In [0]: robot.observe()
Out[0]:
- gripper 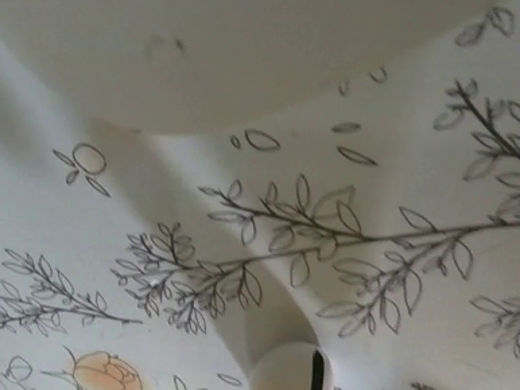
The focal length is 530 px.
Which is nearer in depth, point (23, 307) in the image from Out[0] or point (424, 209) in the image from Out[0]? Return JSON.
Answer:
{"result": "point (424, 209) in the image from Out[0]"}
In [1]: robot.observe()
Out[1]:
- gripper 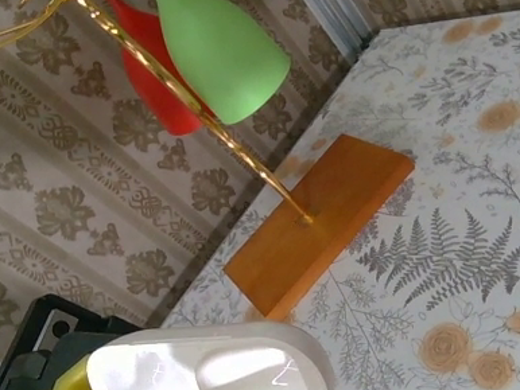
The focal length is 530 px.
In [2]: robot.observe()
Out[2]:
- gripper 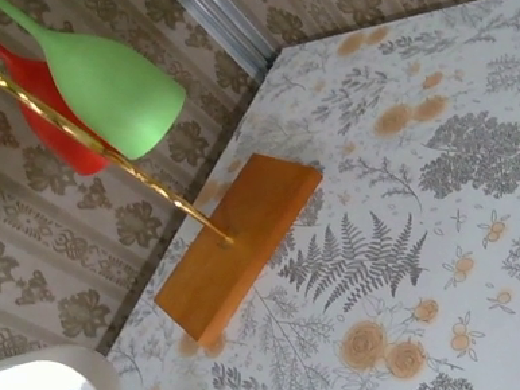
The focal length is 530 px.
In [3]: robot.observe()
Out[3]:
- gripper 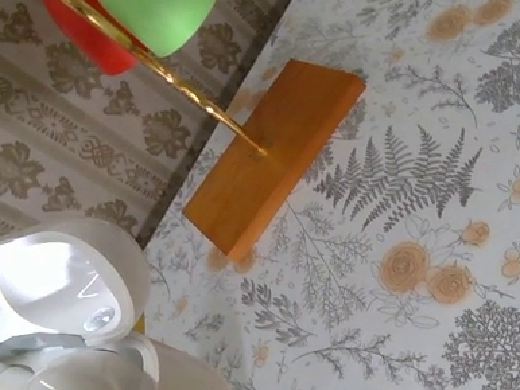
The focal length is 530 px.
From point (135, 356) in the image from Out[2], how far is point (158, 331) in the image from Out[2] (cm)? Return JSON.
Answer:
{"result_cm": 4}
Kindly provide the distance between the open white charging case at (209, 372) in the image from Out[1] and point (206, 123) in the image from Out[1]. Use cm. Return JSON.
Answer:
{"result_cm": 41}
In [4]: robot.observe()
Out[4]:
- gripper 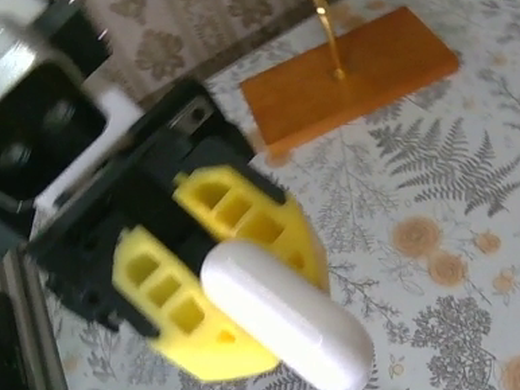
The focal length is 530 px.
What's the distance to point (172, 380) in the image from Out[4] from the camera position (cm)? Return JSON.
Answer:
{"result_cm": 43}
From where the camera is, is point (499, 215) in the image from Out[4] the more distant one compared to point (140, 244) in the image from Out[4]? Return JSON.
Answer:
{"result": true}
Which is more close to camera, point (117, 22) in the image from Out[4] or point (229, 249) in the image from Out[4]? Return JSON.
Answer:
{"result": "point (229, 249) in the image from Out[4]"}
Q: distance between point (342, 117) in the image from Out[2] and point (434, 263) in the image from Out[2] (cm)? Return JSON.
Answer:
{"result_cm": 24}
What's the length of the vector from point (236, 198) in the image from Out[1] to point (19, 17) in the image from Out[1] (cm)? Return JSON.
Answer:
{"result_cm": 34}
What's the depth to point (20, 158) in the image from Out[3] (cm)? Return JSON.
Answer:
{"result_cm": 64}
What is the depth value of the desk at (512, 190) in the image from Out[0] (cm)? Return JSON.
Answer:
{"result_cm": 7}
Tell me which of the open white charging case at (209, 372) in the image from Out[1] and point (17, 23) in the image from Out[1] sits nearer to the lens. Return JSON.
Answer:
{"result": "open white charging case at (209, 372) in the image from Out[1]"}
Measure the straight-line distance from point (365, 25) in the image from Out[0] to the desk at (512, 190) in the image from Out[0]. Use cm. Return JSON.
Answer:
{"result_cm": 3}
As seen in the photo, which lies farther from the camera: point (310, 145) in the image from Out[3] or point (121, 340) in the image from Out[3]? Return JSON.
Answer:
{"result": "point (310, 145) in the image from Out[3]"}
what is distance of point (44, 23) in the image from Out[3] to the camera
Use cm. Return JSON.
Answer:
{"result_cm": 63}
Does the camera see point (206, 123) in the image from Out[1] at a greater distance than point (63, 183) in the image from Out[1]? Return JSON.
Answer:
{"result": false}
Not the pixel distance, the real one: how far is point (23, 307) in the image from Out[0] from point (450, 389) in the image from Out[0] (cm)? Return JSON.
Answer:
{"result_cm": 9}
